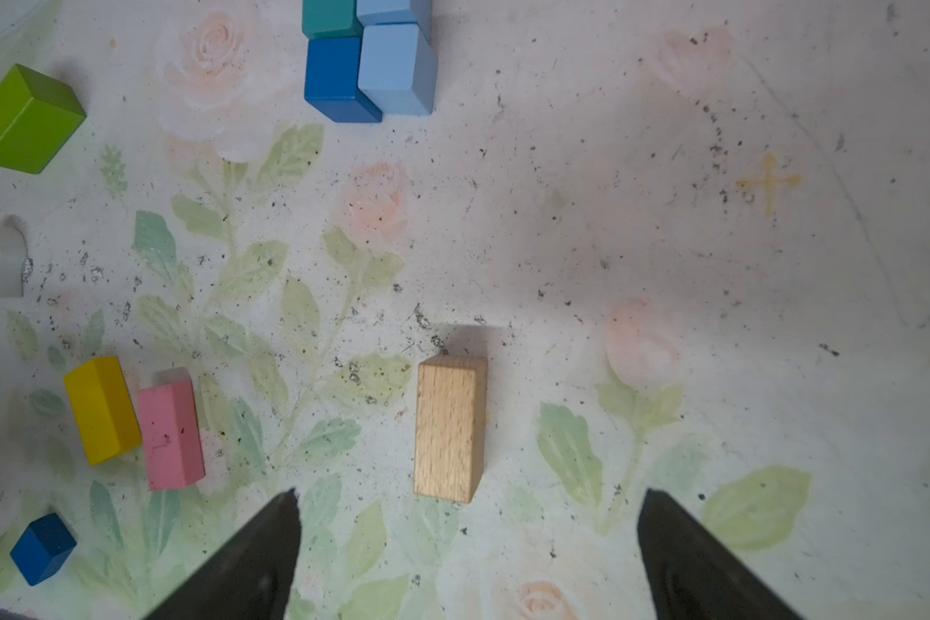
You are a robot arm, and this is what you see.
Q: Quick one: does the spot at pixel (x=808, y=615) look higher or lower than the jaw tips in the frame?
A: lower
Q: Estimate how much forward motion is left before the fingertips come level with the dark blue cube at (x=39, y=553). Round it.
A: roughly 11 cm
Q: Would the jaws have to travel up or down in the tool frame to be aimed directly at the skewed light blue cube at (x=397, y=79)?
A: up
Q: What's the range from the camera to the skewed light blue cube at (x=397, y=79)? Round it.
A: roughly 19 cm
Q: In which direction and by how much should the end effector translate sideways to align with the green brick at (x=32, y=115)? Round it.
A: left by 28 cm
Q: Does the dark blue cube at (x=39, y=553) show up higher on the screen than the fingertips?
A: no
